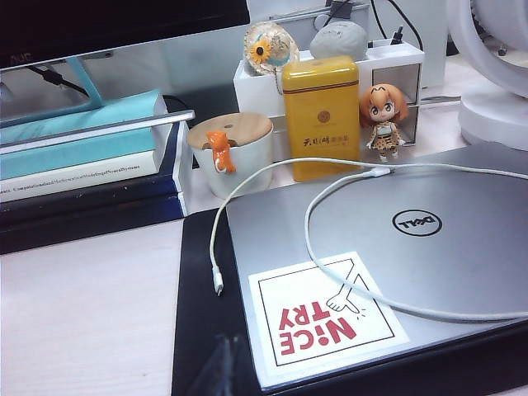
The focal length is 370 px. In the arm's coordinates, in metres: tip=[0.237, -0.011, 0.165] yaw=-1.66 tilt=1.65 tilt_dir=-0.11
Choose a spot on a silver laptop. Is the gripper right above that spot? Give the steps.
Silver laptop: pixel (397, 256)
Spot straight below the gripper: below the picture
Gap right in the picture ~ 0.091 m
Gap up in the picture ~ 0.181 m
Picture right, in the arm's axes = (cos(yaw), sin(yaw)) = (cos(-1.66), sin(-1.66)) = (-0.089, -0.996)
Picture up, in the arm's axes = (-sin(yaw), cos(yaw)) = (0.996, -0.089)
Move = gap right * picture right + gap up * picture up = 0.091 * (-0.089, -0.996) + 0.181 * (0.996, -0.089) = (0.172, -0.107) m
Goal = tip + move = (0.237, -0.011) + (0.172, -0.107) = (0.409, -0.118) m
Distance to move = sqrt(0.172**2 + (-0.107)**2) = 0.203 m
Lined up (within 0.02 m)? 0.203 >= 0.02, so no
